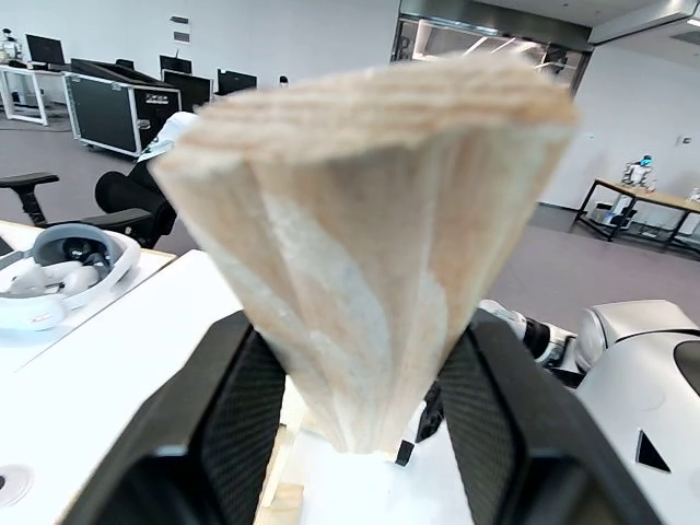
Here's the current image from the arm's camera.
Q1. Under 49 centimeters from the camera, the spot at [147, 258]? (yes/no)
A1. No.

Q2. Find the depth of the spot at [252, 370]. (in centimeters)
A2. 6.7 centimeters.

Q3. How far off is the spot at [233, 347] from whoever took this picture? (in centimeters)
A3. 6.6 centimeters.

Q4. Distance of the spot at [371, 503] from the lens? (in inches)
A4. 16.4 inches.

